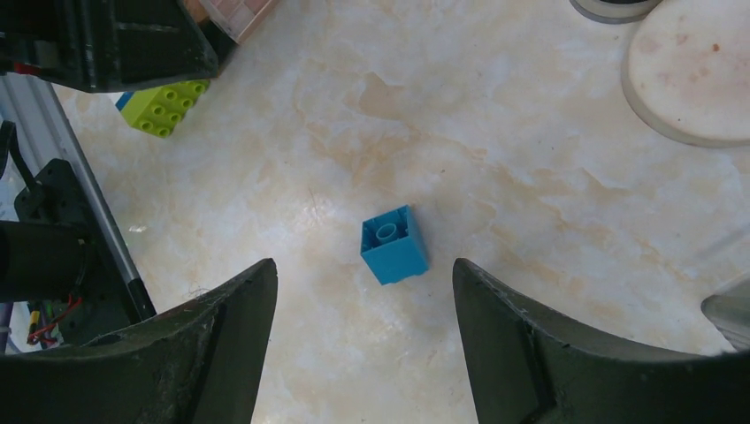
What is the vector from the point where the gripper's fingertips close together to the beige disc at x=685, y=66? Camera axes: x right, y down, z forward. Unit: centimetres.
(16.3, -9.6, 4.5)
